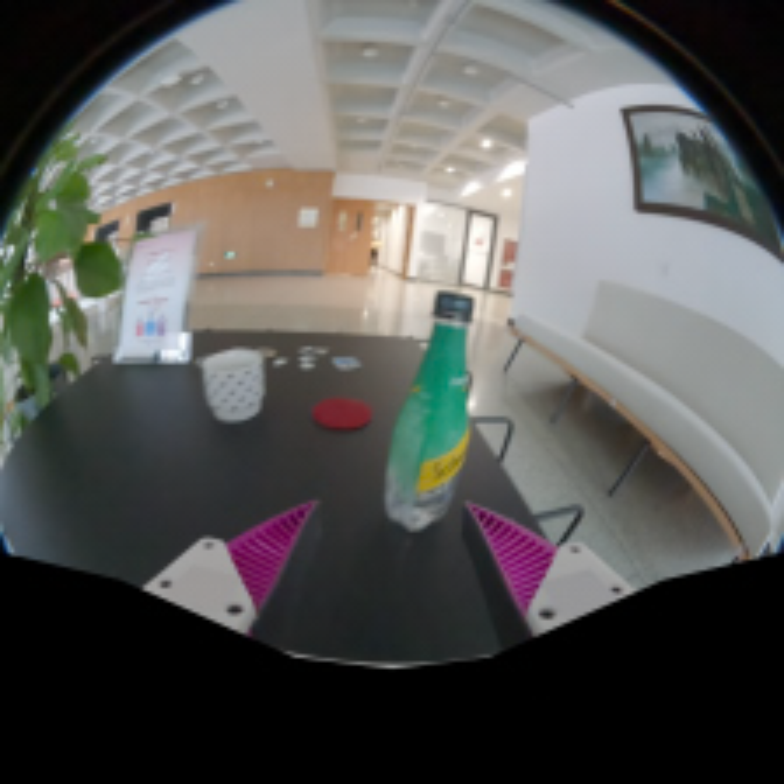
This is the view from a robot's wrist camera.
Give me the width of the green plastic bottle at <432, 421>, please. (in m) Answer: 0.052 meters or so.
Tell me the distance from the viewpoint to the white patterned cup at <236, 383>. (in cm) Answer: It's about 37.3 centimeters away.
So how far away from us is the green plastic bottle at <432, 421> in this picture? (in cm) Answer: 22.6 centimeters, roughly.
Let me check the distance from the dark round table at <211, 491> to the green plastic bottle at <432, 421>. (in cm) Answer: About 24.1 centimeters apart.
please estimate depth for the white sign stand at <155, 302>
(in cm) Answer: 52.5 centimeters or so.
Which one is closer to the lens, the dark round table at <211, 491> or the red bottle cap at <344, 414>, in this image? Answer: Should be the dark round table.
